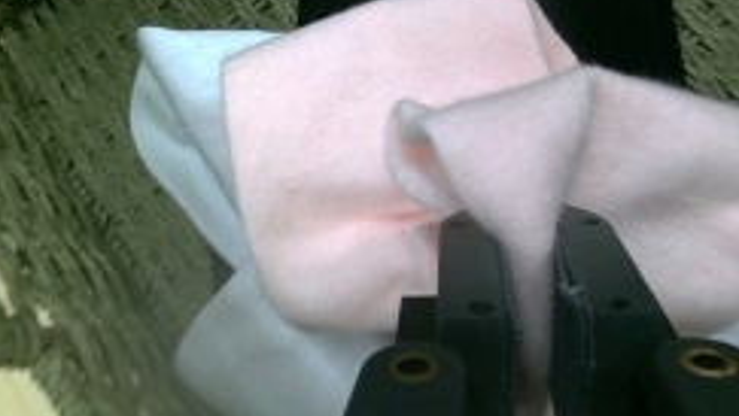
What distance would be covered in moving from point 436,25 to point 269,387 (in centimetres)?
10.5

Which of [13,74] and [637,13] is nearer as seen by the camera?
[637,13]

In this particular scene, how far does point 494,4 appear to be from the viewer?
0.162m

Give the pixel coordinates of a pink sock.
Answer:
(427, 162)

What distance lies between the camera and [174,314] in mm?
219

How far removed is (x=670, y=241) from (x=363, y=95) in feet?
0.260

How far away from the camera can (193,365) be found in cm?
18.8

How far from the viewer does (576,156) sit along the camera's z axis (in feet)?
0.380

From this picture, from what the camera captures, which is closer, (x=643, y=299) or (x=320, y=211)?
(x=643, y=299)

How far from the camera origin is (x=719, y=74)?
7.48 inches

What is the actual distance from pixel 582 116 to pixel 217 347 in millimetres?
121

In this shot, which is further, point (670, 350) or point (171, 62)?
point (171, 62)

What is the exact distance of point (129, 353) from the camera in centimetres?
18.3

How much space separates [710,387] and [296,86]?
124 millimetres

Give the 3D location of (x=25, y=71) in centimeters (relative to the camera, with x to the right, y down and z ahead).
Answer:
(-12.2, -4.9, 25.6)

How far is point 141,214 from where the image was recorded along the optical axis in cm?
23.0

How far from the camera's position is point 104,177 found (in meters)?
0.237

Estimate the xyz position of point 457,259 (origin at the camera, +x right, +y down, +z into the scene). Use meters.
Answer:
(0.013, 0.008, 0.095)
